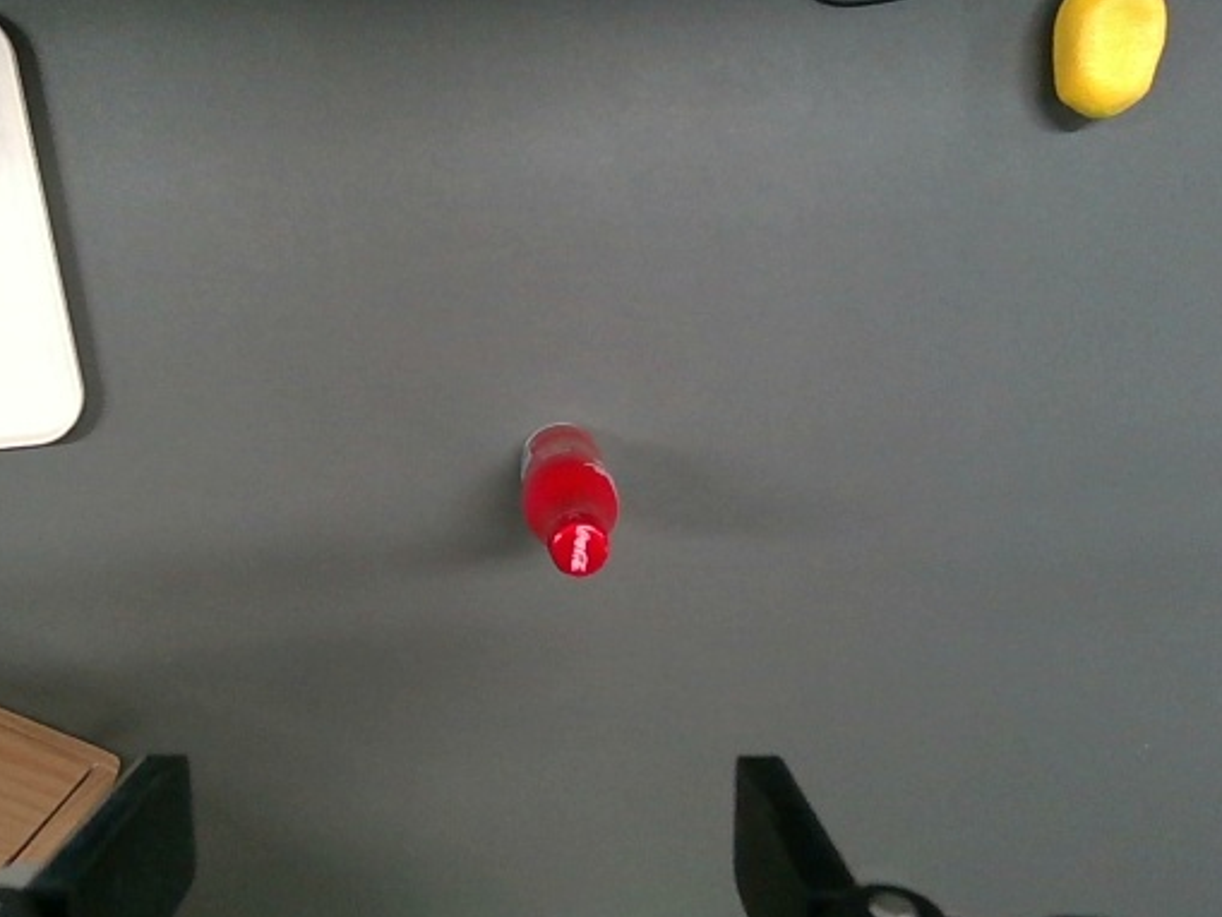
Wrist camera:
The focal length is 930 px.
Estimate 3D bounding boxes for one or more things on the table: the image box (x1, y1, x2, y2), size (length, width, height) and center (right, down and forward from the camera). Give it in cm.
- red bottle: [521, 425, 619, 576], [5.2, 5.0, 15.8], [-2.6, 1.6, 54.4] cm

